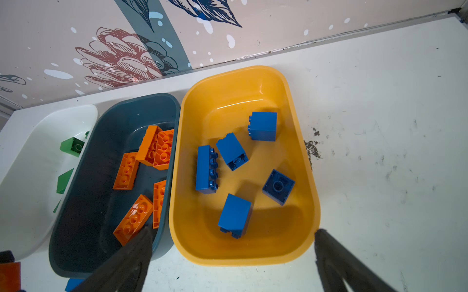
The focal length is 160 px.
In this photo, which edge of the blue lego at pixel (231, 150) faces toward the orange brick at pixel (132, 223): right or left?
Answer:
left
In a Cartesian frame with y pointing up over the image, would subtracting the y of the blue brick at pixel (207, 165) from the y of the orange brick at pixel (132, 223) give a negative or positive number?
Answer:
negative
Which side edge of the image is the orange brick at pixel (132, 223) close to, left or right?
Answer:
left
